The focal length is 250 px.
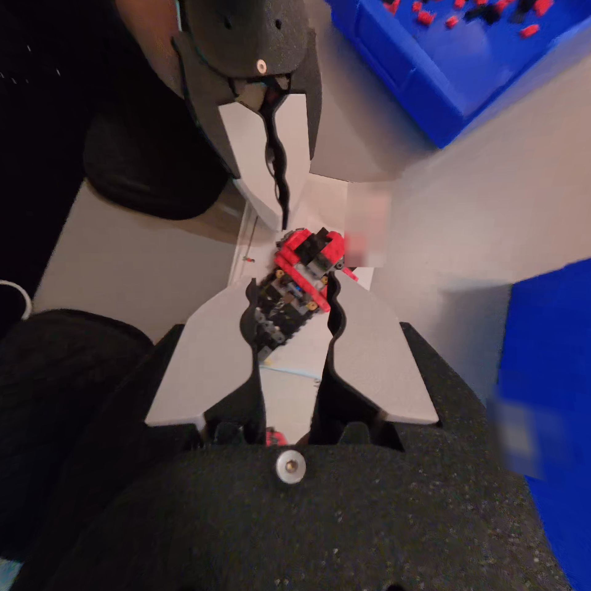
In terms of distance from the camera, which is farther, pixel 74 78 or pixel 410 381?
pixel 74 78

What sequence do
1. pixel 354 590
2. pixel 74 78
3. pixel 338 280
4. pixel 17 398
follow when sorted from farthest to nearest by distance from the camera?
pixel 74 78 → pixel 17 398 → pixel 338 280 → pixel 354 590

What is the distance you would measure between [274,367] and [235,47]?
0.217 m

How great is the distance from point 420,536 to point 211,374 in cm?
5.8

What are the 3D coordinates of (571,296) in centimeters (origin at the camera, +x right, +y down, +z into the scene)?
(20.4, 0.1, 18.4)

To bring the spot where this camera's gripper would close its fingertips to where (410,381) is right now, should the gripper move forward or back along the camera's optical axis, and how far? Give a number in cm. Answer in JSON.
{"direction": "back", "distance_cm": 7.3}

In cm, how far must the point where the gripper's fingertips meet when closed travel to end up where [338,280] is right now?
3.4

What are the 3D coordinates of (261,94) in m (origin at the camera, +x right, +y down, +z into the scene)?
(-0.024, -0.141, 0.174)

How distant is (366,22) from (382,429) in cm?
31.1

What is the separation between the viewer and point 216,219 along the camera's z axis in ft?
0.775

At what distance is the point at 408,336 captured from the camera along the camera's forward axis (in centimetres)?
8.6

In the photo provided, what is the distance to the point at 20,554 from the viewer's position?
0.179 metres

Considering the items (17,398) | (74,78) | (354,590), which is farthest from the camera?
(74,78)

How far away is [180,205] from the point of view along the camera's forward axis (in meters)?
0.221

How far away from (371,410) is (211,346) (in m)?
0.053

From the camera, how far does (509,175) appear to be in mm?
258

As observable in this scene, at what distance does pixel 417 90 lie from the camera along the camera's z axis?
0.212m

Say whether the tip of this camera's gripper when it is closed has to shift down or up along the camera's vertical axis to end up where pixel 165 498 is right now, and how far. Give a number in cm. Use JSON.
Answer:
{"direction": "down", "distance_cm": 4.7}

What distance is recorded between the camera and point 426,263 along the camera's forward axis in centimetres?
24.3

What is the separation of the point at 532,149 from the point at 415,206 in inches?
5.74

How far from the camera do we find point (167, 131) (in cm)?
22.2

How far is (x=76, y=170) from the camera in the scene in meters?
0.227

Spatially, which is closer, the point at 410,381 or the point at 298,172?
the point at 410,381

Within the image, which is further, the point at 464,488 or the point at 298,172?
the point at 298,172

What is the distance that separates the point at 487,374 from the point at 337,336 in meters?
0.230

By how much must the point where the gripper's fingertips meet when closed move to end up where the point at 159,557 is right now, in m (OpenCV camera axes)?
(-0.020, 0.051, -0.105)

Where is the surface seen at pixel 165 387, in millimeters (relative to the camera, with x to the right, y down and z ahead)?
(-37, 26, 70)
